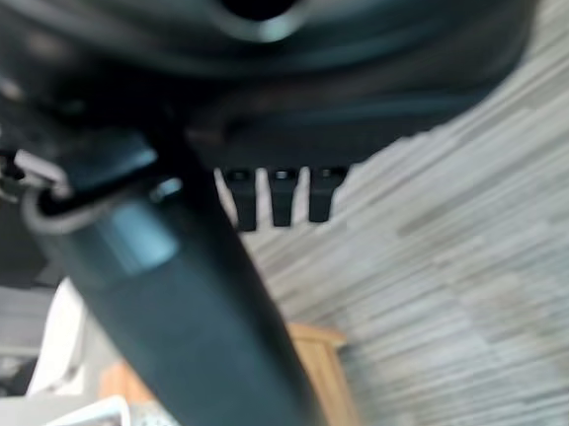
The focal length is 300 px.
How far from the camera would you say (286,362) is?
0.279ft

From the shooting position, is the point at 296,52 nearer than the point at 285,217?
Yes

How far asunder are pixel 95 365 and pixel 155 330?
0.987m

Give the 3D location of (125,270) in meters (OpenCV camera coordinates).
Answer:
(-0.032, 0.012, 0.060)

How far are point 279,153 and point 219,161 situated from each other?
0.049 ft

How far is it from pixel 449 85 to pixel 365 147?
0.071 feet

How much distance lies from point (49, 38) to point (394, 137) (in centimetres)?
6.5

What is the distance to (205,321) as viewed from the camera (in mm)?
68

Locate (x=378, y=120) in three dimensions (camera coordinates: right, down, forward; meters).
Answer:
(0.019, -0.019, 0.062)

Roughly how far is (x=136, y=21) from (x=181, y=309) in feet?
0.176

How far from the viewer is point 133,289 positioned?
2.42 inches

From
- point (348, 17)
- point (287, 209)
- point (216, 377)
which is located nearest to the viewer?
point (348, 17)

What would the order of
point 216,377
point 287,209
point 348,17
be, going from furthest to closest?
point 287,209, point 216,377, point 348,17

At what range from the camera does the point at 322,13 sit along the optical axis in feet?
0.141

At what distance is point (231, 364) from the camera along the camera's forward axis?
7.3 cm

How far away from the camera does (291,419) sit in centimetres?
8.5

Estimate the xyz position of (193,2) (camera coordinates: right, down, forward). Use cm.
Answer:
(-1.2, -2.8, 4.1)

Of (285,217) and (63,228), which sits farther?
(285,217)

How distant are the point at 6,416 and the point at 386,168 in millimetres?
1061

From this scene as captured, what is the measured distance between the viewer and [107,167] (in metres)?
0.060

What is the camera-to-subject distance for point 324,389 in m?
0.532

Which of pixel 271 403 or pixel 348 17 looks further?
pixel 271 403

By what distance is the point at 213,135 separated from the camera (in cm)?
6.5
